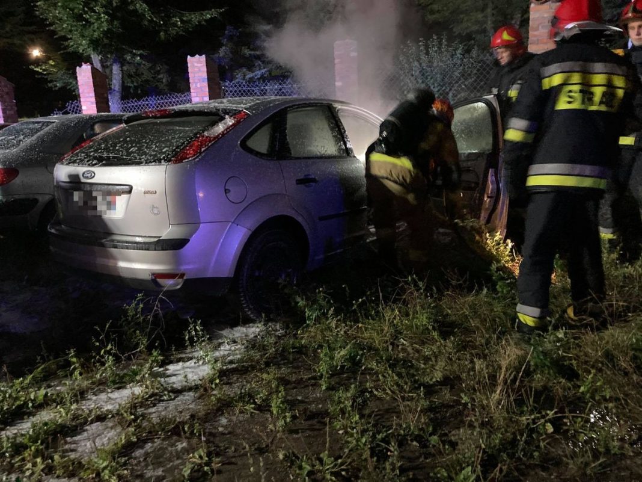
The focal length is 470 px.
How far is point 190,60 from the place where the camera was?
10.0m

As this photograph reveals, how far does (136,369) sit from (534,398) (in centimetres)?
210

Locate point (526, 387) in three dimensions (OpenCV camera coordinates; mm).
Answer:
(1017, 724, 2332)

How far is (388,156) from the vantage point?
3.70 metres

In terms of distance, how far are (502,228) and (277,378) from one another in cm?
243

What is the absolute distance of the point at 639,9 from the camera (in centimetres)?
358

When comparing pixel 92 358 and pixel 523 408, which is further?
pixel 92 358

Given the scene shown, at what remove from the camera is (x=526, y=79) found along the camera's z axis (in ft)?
8.43

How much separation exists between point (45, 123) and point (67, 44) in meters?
13.0

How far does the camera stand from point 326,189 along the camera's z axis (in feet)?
12.0

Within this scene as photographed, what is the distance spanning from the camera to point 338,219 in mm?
3791

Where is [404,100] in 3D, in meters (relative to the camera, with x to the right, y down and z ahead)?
(0.66, -1.12, 3.77)

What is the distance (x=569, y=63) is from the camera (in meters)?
2.43

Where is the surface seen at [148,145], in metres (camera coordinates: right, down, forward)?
(-1.12, -0.62, 3.07)

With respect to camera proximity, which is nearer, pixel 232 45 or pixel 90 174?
pixel 90 174

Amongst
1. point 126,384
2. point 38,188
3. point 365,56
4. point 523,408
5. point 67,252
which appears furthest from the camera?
point 365,56

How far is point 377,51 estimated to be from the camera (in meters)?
17.7

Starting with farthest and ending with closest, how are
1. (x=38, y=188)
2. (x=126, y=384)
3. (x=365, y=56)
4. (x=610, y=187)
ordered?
(x=365, y=56) → (x=38, y=188) → (x=610, y=187) → (x=126, y=384)

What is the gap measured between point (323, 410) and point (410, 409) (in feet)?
1.39

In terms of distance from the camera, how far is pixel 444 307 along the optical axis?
322 centimetres

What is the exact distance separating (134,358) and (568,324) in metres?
2.69

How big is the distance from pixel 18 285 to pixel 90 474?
298 centimetres

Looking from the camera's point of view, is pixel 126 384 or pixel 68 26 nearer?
pixel 126 384
